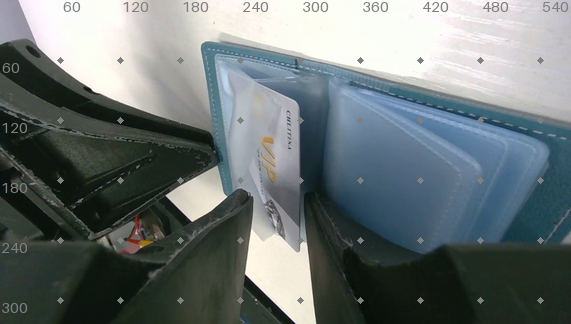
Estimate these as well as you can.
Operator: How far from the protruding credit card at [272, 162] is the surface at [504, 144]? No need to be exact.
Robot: Roughly 83 millimeters in a straight line.
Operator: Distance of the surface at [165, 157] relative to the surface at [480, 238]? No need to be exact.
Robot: Somewhere around 158 millimeters.
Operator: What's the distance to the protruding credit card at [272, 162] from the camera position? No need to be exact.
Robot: It's about 129 millimeters away.
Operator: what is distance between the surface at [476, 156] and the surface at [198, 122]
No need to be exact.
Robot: Around 170 millimeters, point to point.
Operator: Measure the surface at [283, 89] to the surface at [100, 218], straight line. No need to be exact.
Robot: Somewhere around 135 millimeters.
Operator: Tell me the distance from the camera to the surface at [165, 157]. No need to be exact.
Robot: Depth: 173 millimeters.
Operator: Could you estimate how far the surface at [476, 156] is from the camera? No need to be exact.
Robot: Somewhere near 83 millimeters.
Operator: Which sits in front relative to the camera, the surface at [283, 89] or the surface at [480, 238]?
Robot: Closer: the surface at [480, 238]
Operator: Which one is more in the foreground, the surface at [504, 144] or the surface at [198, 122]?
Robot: Looks like the surface at [504, 144].
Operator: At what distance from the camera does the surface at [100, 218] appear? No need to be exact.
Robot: About 169 millimeters.
